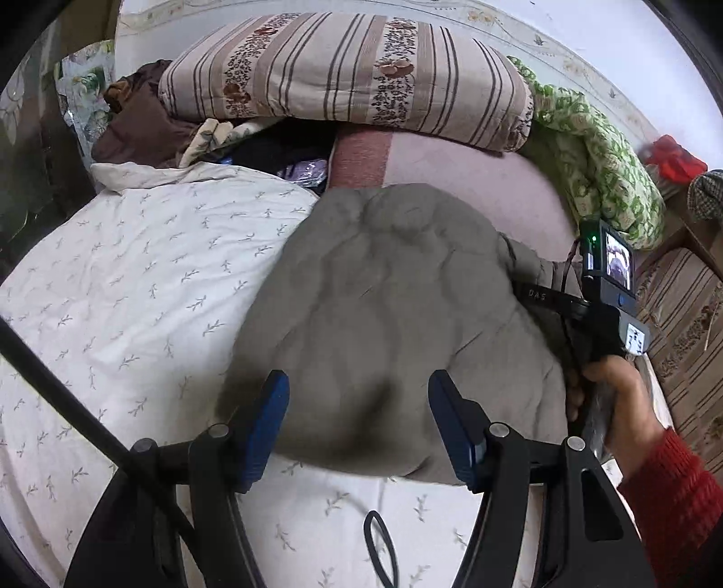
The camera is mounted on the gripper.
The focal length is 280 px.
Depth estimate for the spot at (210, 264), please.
~12.7 in
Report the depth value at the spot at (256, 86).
~14.0 in
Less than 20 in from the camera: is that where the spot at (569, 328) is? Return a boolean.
true
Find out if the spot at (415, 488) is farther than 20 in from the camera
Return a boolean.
false
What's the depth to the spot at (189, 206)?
~15.0 in
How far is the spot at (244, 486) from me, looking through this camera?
~2.4 in
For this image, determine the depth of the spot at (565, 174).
~17.1 in
